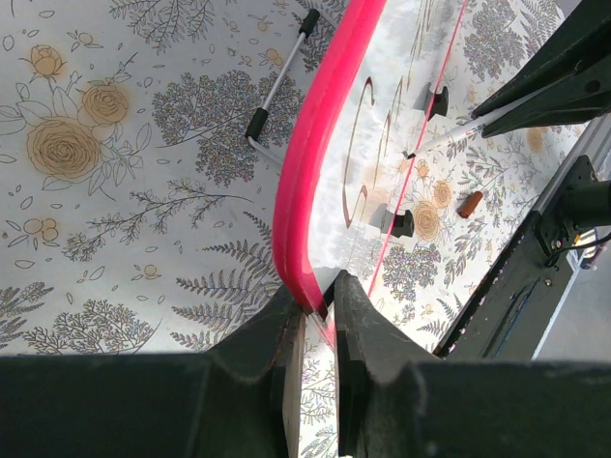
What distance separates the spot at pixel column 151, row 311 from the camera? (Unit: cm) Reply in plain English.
Somewhere near 28.6cm.

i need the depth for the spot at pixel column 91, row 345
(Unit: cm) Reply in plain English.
I'd say 26.6cm.

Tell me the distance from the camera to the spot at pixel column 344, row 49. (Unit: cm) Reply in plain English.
7.2cm, roughly.

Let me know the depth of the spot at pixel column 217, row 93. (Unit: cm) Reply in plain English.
Somewhere near 32.4cm.

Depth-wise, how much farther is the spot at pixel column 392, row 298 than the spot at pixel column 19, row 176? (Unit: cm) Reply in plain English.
About 14.3cm further away.

